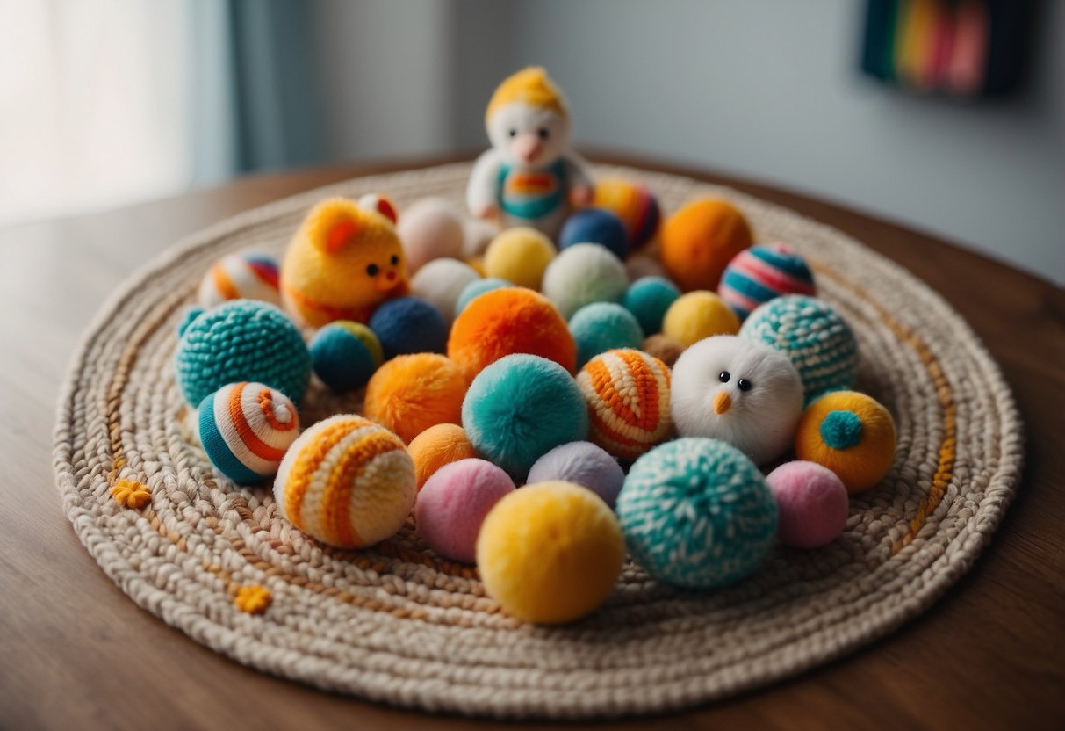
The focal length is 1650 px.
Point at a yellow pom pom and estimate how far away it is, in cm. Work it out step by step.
Position in the image: (550, 552)
Endpoints: (480, 575), (620, 529)
Span in pixels = √((620 - 480)² + (575 - 529)²) = 147 px
Real span ≈ 5.5 cm
Depth = focal length × real span / span in pixels = 1650 × 5.5 / 147 = 61.7 cm
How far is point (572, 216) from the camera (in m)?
0.861
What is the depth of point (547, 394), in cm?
68.1
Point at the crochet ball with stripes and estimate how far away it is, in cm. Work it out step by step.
Position in the image: (346, 481)
Endpoints: (274, 481), (414, 484)
Span in pixels = √((414 - 274)² + (484 - 481)²) = 140 px
Real span ≈ 5.5 cm
Depth = focal length × real span / span in pixels = 1650 × 5.5 / 140 = 64.8 cm
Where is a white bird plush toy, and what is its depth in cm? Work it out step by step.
Position in the image: (528, 156)
Endpoints: (528, 225), (530, 68)
Span in pixels = √((530 - 528)² + (225 - 68)²) = 157 px
Real span ≈ 8.2 cm
Depth = focal length × real span / span in pixels = 1650 × 8.2 / 157 = 86.2 cm
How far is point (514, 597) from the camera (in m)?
0.614
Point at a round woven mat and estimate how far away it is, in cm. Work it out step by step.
Position in the image: (443, 604)
Endpoints: (70, 515), (1003, 507)
Span in pixels = √((1003 - 70)² + (515 - 507)²) = 933 px
Real span ≈ 36.9 cm
Depth = focal length × real span / span in pixels = 1650 × 36.9 / 933 = 65.3 cm
